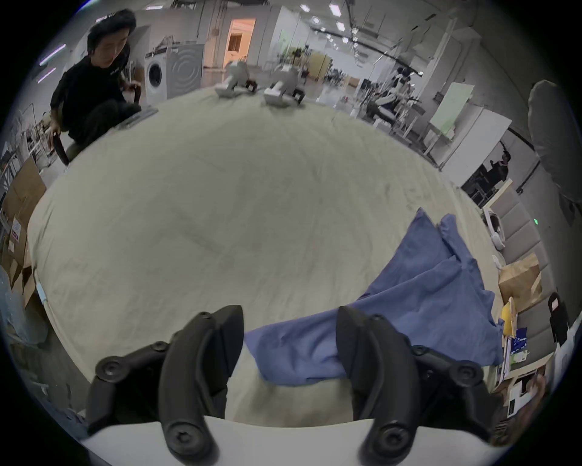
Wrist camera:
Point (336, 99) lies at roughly 132 in from the camera.
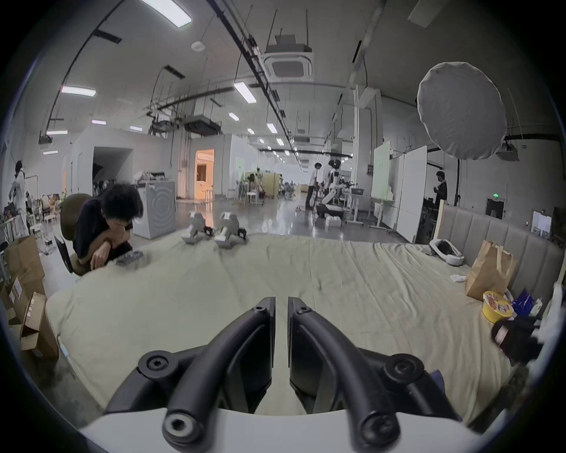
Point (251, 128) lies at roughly 275 in from the camera.
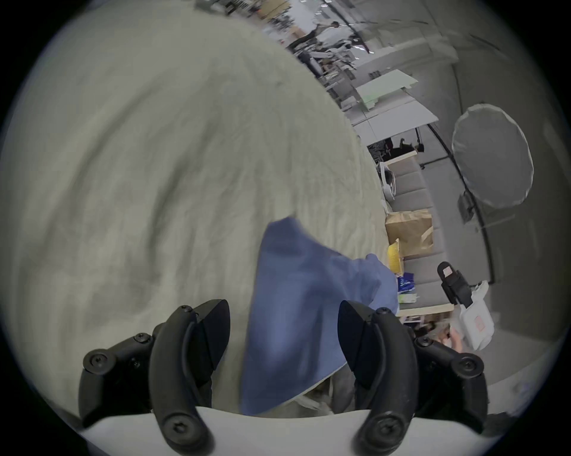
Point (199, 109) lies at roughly 5 in from the camera.
